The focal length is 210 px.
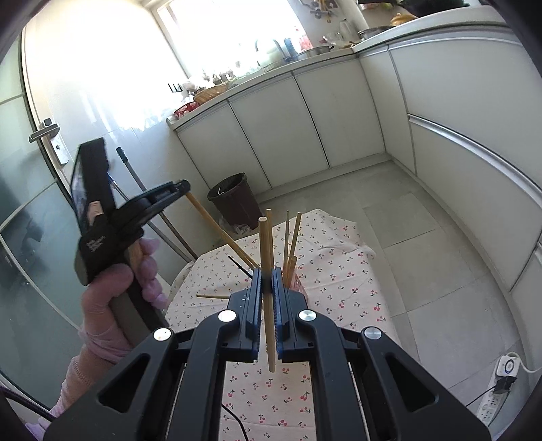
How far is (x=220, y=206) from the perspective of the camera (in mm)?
1145

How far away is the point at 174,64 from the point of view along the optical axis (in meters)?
1.275

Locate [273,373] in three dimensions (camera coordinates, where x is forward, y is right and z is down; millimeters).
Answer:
(323, 12, 282)

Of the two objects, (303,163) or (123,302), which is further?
(303,163)

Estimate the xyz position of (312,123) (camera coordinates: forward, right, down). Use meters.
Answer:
(1.083, 0.262, -0.576)

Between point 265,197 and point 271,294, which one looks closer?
point 271,294

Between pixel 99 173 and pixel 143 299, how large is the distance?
0.388 ft

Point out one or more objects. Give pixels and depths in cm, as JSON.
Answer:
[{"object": "round light wooden chopstick", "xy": [265, 244], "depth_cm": 12.9}]

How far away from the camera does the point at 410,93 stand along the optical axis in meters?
0.546

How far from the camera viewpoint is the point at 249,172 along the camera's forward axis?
130.0 cm

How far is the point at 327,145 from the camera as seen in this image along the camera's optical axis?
1.157 metres

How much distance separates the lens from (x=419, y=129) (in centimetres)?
62.0

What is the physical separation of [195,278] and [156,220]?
382mm

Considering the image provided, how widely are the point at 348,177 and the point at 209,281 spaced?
3.452 feet

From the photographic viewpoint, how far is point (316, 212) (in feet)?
2.145

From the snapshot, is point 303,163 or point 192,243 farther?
point 303,163

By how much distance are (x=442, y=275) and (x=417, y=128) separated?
0.581 meters

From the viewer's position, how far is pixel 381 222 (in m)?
0.837
